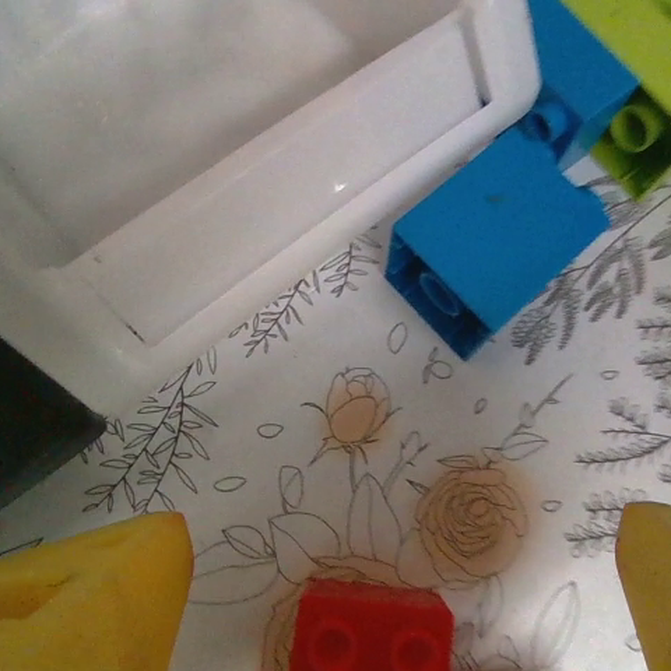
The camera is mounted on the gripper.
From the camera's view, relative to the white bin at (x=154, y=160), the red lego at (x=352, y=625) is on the right.
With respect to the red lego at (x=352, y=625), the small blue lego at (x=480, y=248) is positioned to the right in the frame.
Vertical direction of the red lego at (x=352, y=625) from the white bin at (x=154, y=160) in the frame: down
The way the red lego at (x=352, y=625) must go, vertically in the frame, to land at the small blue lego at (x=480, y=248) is up.
